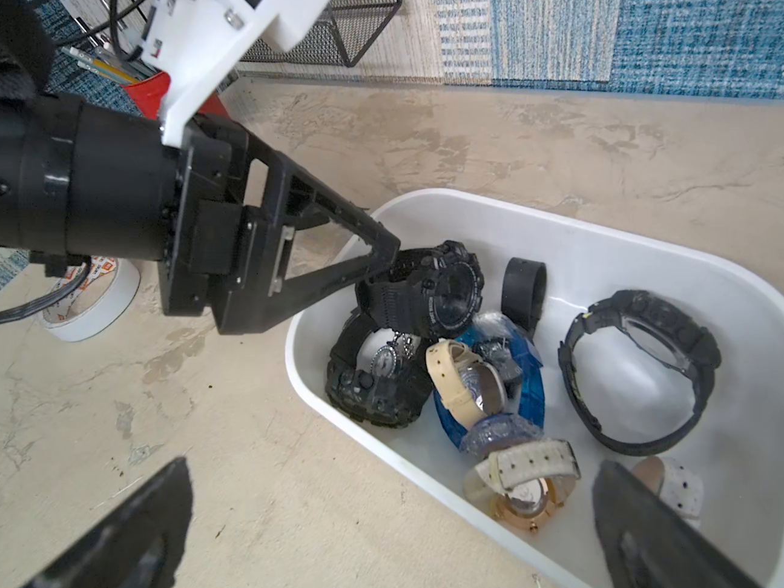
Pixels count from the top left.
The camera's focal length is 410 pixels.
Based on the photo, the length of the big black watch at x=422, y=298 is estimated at 3 inches.
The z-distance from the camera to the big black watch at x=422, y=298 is 9 inches.
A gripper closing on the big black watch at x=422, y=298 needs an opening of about 2 inches.
